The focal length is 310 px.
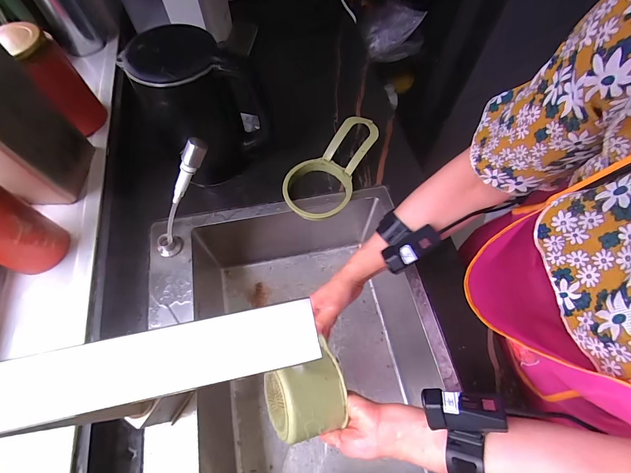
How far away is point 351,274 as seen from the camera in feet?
1.465

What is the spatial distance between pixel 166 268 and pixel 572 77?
56.3 centimetres

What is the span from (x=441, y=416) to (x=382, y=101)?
3.647 ft

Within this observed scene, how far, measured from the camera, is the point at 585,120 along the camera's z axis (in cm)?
24.4

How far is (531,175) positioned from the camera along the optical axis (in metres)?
0.325

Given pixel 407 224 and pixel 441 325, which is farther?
pixel 441 325

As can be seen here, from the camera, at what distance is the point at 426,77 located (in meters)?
1.124

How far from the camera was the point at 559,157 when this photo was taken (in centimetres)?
28.8

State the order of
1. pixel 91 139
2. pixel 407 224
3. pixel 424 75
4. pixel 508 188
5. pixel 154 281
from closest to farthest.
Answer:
pixel 508 188
pixel 407 224
pixel 154 281
pixel 91 139
pixel 424 75

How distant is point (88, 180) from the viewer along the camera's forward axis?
22.78 inches

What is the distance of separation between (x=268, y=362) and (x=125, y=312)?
448 millimetres

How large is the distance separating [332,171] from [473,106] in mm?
689

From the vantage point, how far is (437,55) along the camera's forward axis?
3.499 feet

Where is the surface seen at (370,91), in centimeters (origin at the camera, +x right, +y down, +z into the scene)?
(19.7, -51.7, 111.0)

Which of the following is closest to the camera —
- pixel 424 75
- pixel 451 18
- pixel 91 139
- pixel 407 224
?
pixel 407 224

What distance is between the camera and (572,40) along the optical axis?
23.9 centimetres

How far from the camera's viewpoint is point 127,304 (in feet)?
1.631

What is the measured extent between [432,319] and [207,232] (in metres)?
0.426

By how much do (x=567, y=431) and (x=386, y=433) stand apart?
17.6 centimetres

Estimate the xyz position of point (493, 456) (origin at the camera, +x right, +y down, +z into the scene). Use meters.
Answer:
(0.175, 0.216, 0.306)

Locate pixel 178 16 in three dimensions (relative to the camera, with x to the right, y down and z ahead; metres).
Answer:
(-0.289, -0.462, 0.655)

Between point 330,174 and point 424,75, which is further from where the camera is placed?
point 424,75

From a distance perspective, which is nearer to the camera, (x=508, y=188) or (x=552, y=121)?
(x=552, y=121)
